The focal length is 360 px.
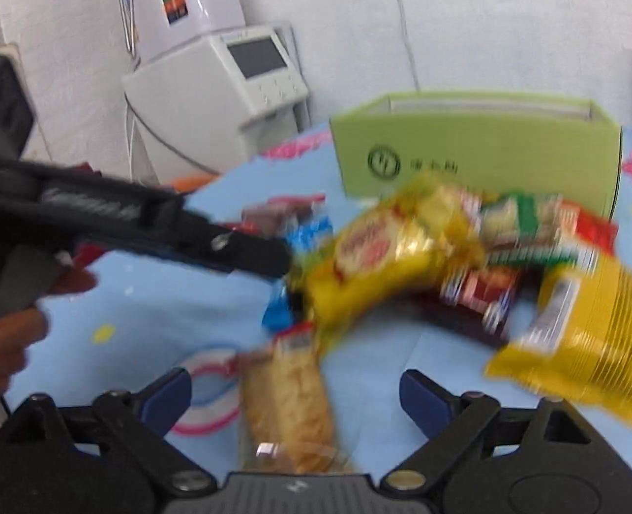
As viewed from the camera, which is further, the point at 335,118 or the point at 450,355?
the point at 335,118

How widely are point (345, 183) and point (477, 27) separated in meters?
0.547

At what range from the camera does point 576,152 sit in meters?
0.241

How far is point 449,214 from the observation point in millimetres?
185

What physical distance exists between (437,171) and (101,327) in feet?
1.127

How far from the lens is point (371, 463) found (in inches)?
5.70

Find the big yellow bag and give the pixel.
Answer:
(387, 262)

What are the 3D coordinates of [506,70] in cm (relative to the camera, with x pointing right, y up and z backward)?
(40.0, 39.6, -61.9)

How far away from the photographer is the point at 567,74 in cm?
54.3

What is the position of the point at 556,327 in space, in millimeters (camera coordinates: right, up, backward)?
(117, -32, -148)

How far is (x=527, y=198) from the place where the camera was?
0.695ft

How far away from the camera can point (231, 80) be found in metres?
0.705

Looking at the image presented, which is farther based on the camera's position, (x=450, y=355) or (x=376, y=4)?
(x=376, y=4)

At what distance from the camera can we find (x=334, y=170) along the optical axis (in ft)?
1.619

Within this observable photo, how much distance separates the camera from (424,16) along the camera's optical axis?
644mm

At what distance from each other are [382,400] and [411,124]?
247 mm

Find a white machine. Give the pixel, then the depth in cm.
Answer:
(230, 80), 70.7 cm

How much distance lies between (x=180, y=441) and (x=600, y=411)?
225 mm

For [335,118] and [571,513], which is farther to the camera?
[335,118]
